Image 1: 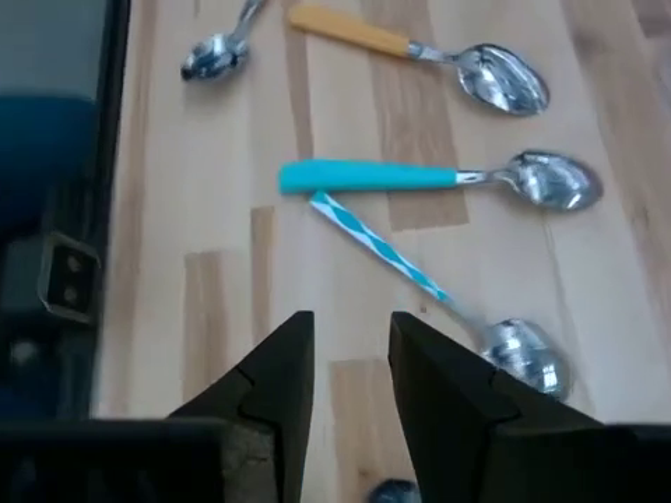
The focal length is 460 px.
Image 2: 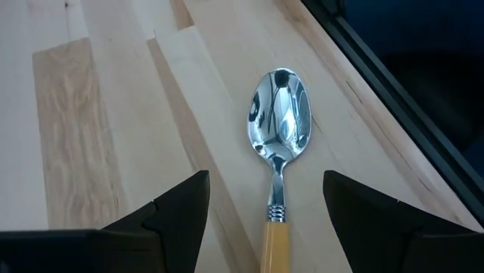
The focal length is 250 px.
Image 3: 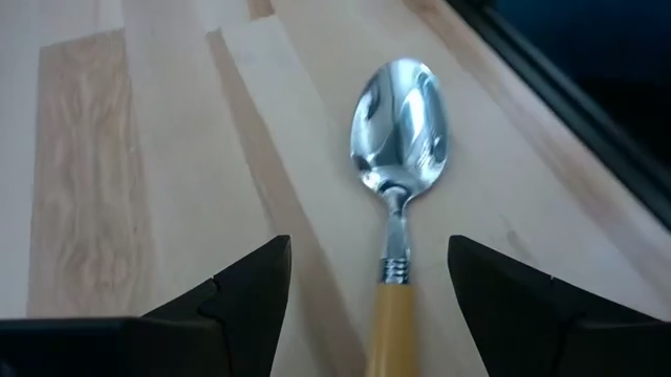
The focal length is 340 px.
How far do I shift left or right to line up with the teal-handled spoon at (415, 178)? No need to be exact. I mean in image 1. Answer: I need to move sideways to line up with the teal-handled spoon at (415, 178), and the move is 5 cm to the right.
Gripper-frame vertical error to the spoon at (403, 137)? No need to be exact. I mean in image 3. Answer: From the hand camera's perspective, the spoon at (403, 137) is offset from the gripper centerline by 3 cm up.
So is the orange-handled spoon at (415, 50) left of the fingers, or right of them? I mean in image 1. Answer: Relative to my fingers, the orange-handled spoon at (415, 50) is on my right.
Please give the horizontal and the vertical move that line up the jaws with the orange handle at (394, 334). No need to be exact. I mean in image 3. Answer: Aiming the tool tip at the orange handle at (394, 334) without moving forward requires 1 cm to the right and 2 cm down.
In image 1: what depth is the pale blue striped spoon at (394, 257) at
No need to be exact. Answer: The range from the camera to the pale blue striped spoon at (394, 257) is 26 cm.
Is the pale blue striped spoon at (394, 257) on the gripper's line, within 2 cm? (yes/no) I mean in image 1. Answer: no
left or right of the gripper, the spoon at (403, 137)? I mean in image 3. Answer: Measured against the claw, the spoon at (403, 137) lies right.
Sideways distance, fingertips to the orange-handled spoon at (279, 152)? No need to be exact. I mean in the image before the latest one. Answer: The arm's lateral step to align the jaws with the orange-handled spoon at (279, 152) is 1 cm to the right.
